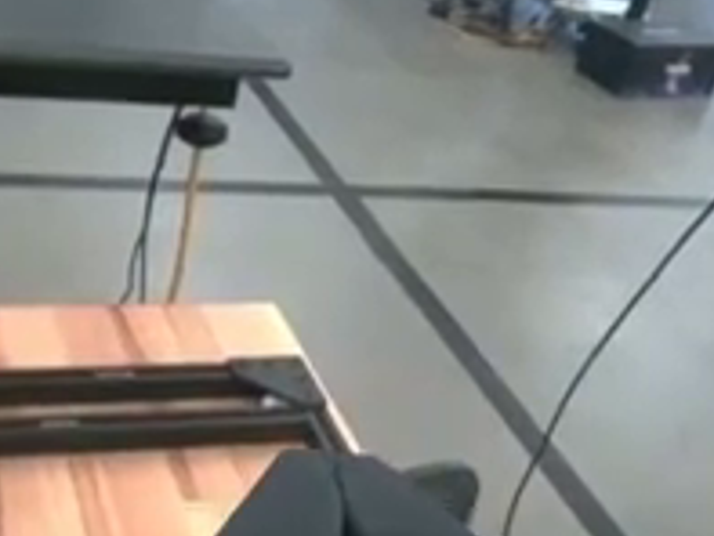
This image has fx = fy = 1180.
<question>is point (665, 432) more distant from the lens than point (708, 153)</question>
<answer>No.</answer>
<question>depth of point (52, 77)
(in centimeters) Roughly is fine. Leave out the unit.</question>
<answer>105</answer>
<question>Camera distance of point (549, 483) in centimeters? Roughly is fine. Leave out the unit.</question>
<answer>238</answer>
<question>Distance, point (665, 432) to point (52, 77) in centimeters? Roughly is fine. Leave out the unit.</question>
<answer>192</answer>
